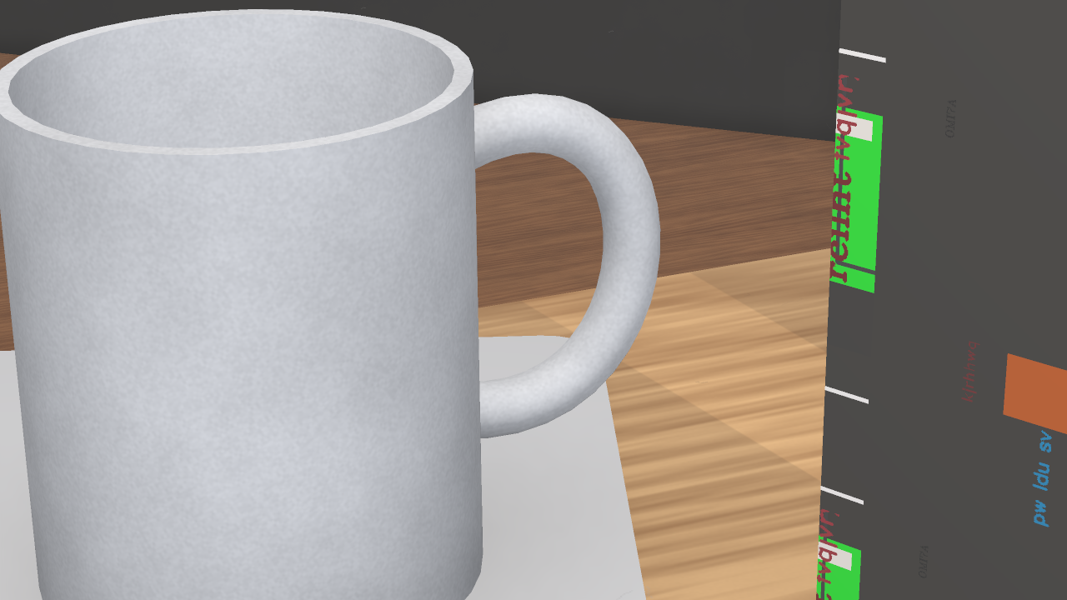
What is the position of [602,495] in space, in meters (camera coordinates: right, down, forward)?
(0.012, 0.035, 0.431)

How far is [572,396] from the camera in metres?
0.417

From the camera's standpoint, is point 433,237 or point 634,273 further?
point 634,273

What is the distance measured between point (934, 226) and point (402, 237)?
0.369 feet

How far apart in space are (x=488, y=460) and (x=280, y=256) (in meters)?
0.106

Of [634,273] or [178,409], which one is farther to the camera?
[634,273]

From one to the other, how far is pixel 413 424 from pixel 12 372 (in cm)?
14.1

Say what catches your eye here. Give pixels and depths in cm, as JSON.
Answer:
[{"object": "mug", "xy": [278, 302], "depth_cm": 35.1}]

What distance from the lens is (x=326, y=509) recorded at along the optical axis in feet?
1.203

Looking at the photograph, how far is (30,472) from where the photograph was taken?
0.387m

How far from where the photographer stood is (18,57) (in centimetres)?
38.6

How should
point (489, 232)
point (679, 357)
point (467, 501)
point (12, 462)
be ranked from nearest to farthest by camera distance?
point (467, 501), point (12, 462), point (679, 357), point (489, 232)

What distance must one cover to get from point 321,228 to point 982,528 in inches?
4.62

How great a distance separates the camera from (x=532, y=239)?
101.81 inches

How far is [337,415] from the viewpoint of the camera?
0.362 meters

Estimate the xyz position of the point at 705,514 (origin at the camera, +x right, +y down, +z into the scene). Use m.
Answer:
(0.031, 0.038, 0.425)

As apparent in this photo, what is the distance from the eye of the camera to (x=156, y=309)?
0.352m

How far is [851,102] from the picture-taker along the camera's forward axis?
269mm
